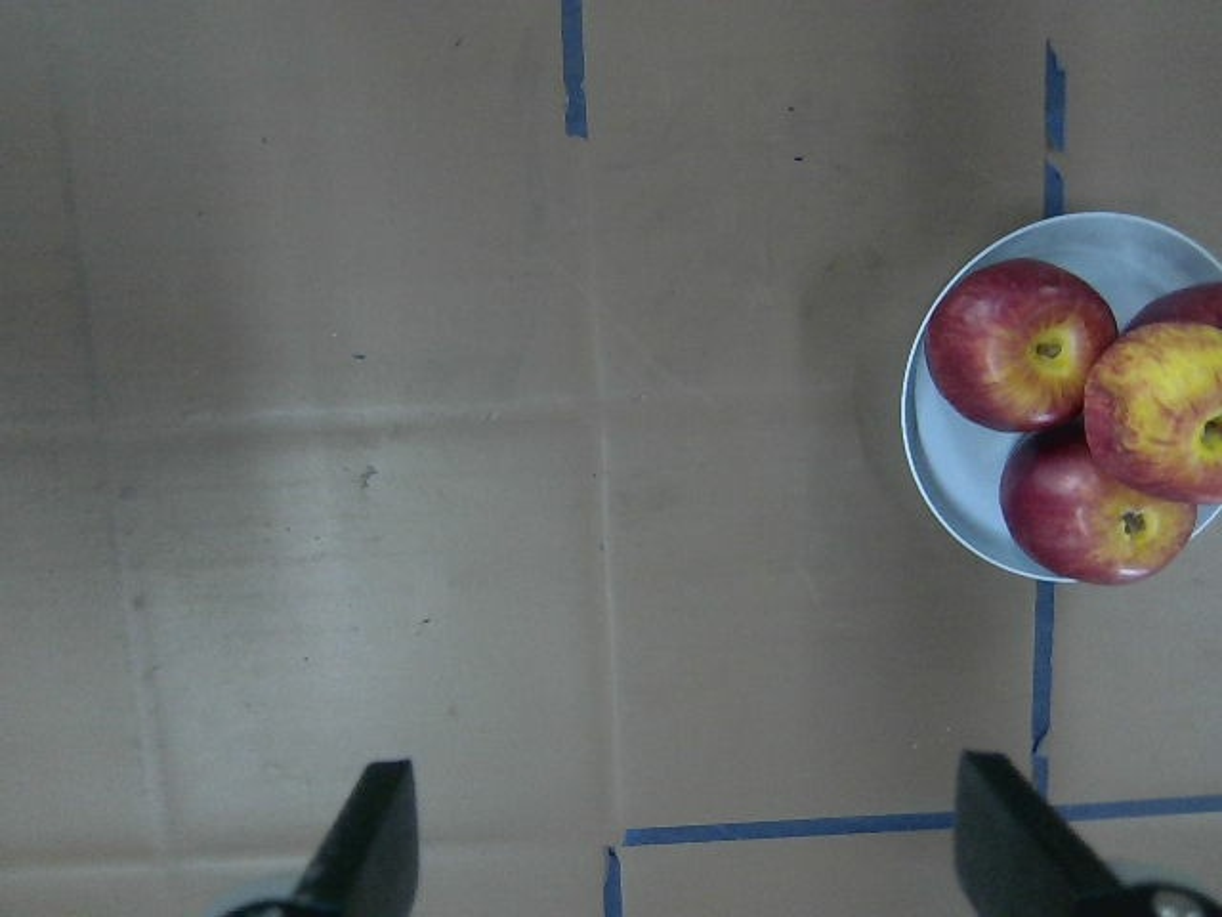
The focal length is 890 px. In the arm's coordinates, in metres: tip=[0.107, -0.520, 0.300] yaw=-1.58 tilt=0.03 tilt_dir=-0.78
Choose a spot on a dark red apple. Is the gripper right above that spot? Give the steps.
Dark red apple: at (1020, 329)
Going straight down, the gripper lands at: (629, 526)
Offset right in the picture ≈ 0.167 m
Offset up in the picture ≈ 0.092 m
Picture right, in the arm's axes = (cos(yaw), sin(yaw)) = (cos(-1.58), sin(-1.58)) = (-0.009, -1.000)
Picture up, in the arm's axes = (-sin(yaw), cos(yaw)) = (1.000, -0.009)
Move = offset right × picture right + offset up × picture up = 0.167 × (-0.009, -1.000) + 0.092 × (1.000, -0.009) = (0.090, -0.168) m
Goal = tip + move = (0.107, -0.520) + (0.090, -0.168) = (0.197, -0.688) m
Distance to move = √(0.090² + (-0.168)²) = 0.191 m
Lined up (within 0.02 m)? 0.191 ≥ 0.02, so no
